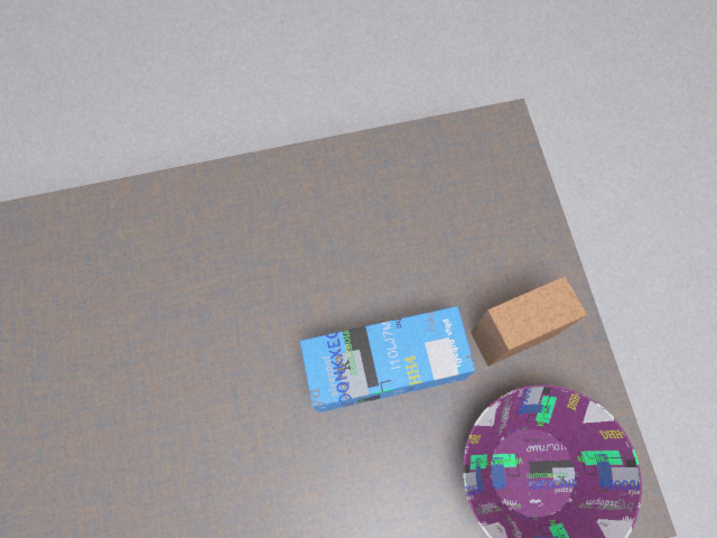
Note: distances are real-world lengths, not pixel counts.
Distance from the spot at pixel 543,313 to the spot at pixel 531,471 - 20.2 cm
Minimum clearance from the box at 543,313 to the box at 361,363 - 2.3 cm
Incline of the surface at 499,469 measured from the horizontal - 0°
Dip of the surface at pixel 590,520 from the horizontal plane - 61°
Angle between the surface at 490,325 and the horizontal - 89°
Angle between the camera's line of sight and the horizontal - 72°
